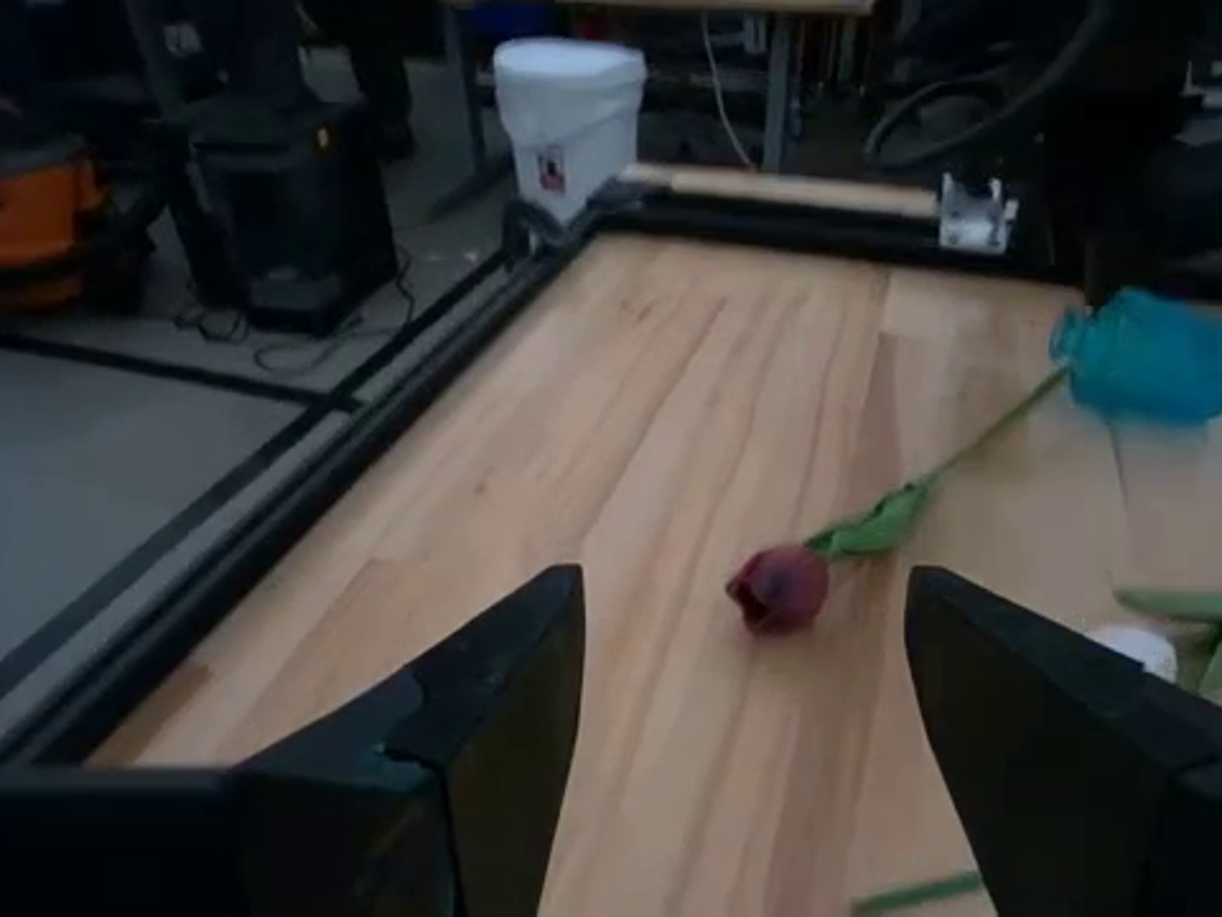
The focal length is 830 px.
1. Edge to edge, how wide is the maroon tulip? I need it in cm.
The real-world width of the maroon tulip is close to 4.1 cm.
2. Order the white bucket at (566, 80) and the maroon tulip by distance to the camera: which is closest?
Measured from the camera, the closer of the white bucket at (566, 80) and the maroon tulip is the maroon tulip.
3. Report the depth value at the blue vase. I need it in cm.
Seen from the camera, the blue vase lies at a depth of 45.4 cm.
